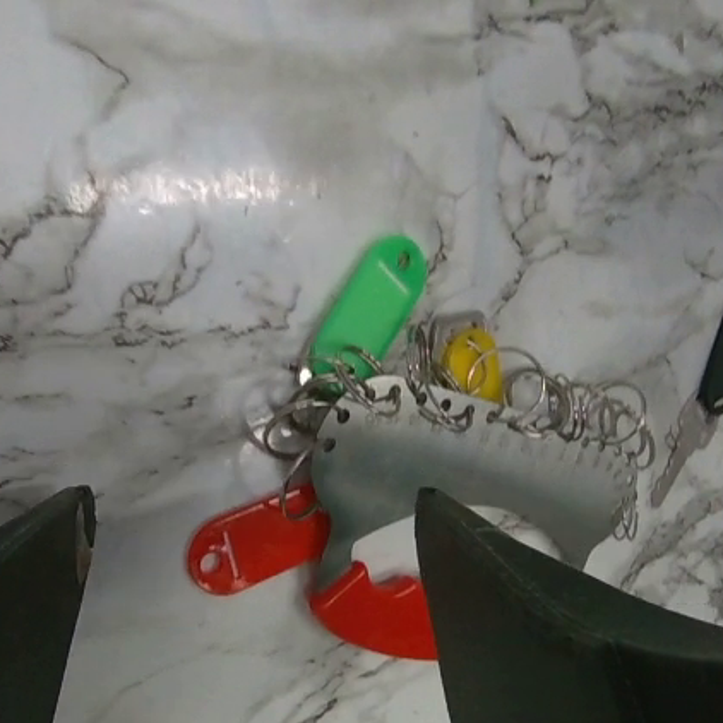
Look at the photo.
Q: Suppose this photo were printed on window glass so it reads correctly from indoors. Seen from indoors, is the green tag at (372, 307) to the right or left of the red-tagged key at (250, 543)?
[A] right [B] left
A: [A]
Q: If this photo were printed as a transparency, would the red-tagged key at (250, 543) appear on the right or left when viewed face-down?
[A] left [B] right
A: [B]
